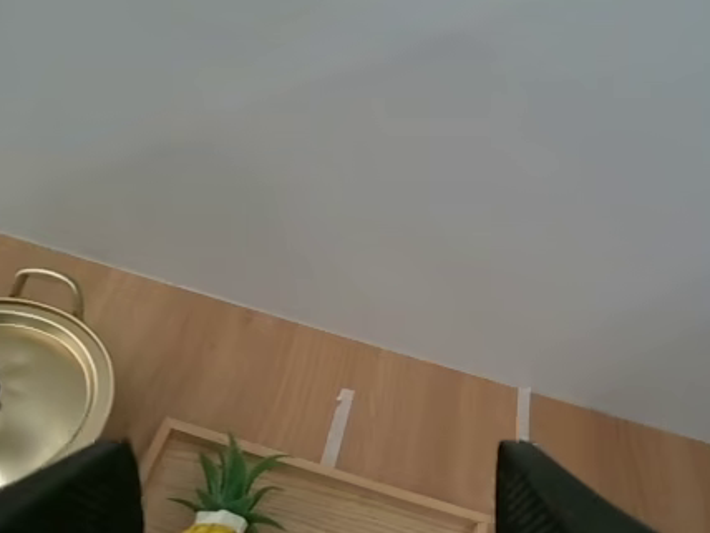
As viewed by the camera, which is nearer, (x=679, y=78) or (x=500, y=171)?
(x=679, y=78)

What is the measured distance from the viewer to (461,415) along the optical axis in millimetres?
574

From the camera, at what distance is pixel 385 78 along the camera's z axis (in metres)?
0.43

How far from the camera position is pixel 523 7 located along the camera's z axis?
379 millimetres

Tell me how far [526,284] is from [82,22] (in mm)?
380

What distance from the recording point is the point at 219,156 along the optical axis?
50.5 centimetres

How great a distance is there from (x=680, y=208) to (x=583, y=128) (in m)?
0.10

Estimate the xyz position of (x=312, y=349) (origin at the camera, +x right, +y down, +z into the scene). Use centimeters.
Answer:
(-3.9, 7.7, 59.6)

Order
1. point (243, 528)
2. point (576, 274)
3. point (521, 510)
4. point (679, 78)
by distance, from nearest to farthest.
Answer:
point (521, 510), point (679, 78), point (243, 528), point (576, 274)

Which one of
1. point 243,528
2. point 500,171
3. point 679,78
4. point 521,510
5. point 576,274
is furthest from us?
point 576,274

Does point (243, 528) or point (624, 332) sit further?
point (624, 332)

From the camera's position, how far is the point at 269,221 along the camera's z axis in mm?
539

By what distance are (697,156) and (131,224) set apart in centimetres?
45.4

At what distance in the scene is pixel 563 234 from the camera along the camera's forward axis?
0.48 meters

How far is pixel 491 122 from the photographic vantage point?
43.3 centimetres

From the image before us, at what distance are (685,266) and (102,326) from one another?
19.09 inches

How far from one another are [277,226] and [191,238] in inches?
3.37

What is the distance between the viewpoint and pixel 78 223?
59.2cm

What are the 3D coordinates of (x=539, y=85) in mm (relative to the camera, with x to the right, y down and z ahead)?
(118, -115, 408)

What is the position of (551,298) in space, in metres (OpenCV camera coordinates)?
(0.163, 0.026, 0.524)

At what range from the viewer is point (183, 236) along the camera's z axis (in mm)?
572

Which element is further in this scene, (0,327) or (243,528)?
(0,327)

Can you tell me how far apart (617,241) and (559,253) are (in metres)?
0.04
